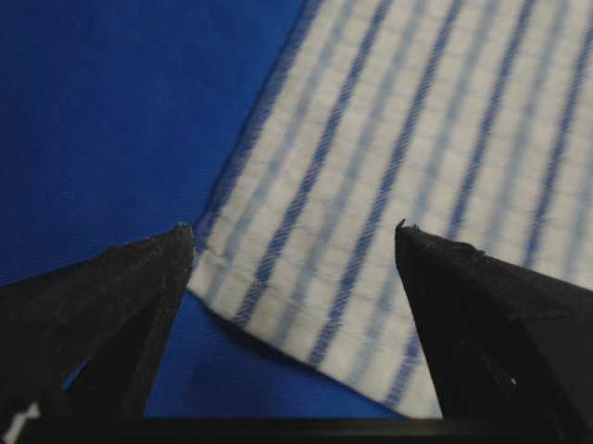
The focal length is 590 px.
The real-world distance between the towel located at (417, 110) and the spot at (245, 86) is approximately 67 mm.
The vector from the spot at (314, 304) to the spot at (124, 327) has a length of 74 mm.
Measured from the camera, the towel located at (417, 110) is 222 mm away.
